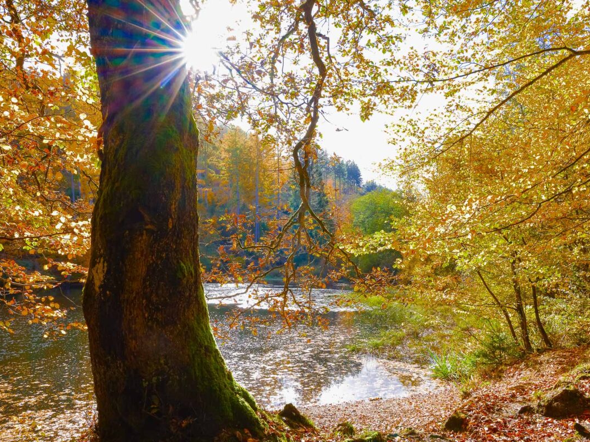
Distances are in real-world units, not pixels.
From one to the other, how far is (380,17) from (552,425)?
5373 mm

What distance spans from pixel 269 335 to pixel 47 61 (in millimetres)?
5629

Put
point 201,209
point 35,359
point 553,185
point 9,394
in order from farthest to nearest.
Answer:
1. point 201,209
2. point 35,359
3. point 9,394
4. point 553,185

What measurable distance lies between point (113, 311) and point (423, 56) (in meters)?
5.26

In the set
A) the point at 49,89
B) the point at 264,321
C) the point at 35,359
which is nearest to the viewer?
the point at 49,89

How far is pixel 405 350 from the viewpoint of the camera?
13.1m

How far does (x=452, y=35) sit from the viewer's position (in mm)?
5657

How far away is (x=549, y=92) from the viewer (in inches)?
340

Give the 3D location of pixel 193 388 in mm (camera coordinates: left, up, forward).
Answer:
(819, -1349, 2902)

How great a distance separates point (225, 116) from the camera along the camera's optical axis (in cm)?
577

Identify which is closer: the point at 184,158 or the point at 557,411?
the point at 184,158

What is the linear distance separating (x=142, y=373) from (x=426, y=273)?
9.13 m

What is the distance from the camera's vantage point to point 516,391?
5.38 meters

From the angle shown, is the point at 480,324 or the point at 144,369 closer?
the point at 144,369

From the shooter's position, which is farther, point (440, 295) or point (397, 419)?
point (440, 295)

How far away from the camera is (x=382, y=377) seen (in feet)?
35.0

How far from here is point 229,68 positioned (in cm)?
494

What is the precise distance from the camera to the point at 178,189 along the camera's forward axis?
9.83ft

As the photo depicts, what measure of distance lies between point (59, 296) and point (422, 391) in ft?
65.8

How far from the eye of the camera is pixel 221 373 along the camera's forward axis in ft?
10.4

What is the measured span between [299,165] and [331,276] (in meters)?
2.38

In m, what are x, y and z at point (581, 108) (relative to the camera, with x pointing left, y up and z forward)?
(-3.40, 1.34, 4.40)

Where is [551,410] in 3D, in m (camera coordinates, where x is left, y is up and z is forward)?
(-2.89, -2.15, 4.18)
